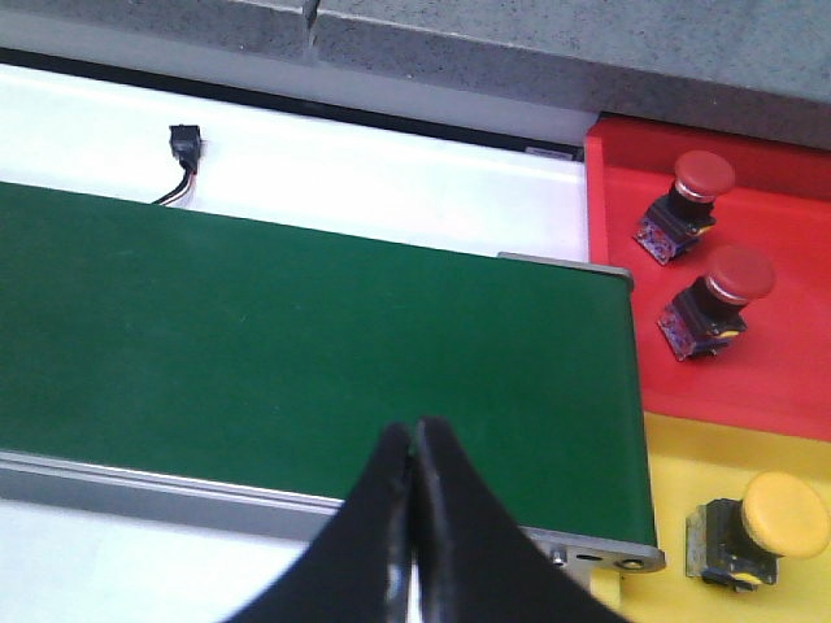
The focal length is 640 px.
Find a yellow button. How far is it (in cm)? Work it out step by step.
Position in the image: (786, 518)
Edges: (786, 474), (786, 556)
Span in the image = 556 - 474 = 82 px
True span ≈ 3.6 cm
Depth = focal length × true span / span in the image = 640 × 3.6 / 82 = 28.1 cm
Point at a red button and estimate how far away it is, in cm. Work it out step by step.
Position in the image: (703, 171)
Edges: (675, 173), (734, 173)
Span in the image = 734 - 675 = 59 px
True span ≈ 3.6 cm
Depth = focal length × true span / span in the image = 640 × 3.6 / 59 = 39.1 cm
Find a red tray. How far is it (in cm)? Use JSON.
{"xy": [769, 383], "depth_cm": 40.9}
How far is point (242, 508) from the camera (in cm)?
29.0
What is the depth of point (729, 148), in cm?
48.6
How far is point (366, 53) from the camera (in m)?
0.458
